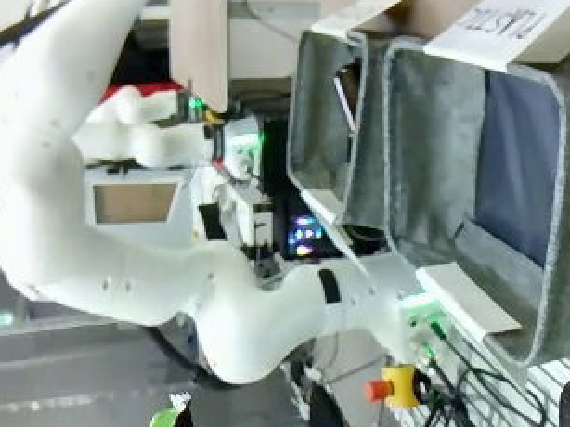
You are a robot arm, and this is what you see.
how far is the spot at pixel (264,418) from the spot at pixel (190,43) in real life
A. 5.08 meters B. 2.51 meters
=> B.
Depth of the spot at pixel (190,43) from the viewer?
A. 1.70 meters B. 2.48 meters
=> B.
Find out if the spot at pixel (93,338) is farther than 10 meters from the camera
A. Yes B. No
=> B.
